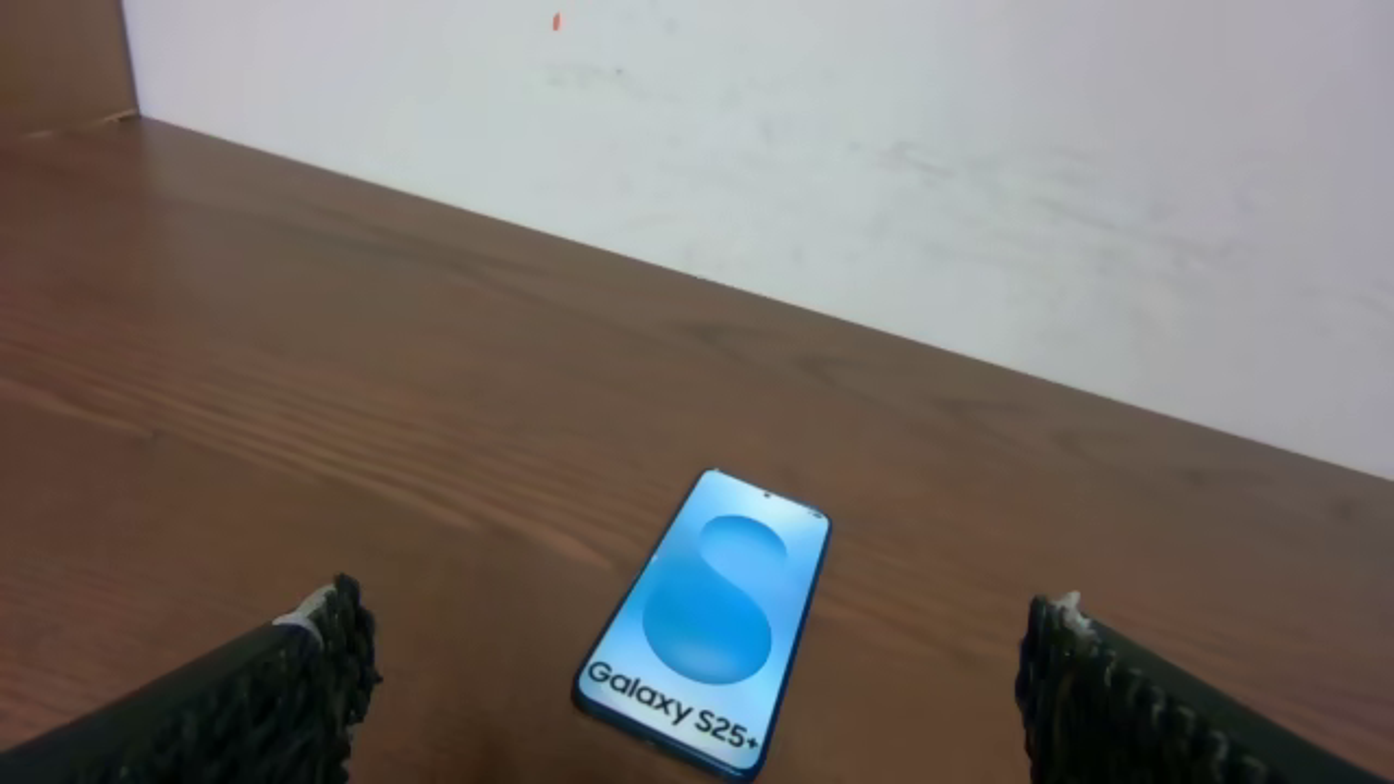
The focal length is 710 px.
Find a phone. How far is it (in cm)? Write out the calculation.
Position in the image: (689, 660)
Endpoints: (634, 579), (793, 655)
Apparent span = √((793 − 634)² + (655 − 579)²) = 176 px
Physical span ≈ 7.4 cm
Depth = focal length × physical span ÷ apparent span = 710 × 7.4 ÷ 176 = 29.9 cm
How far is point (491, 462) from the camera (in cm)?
35.7
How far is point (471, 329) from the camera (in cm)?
45.4
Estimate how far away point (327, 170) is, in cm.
60.8
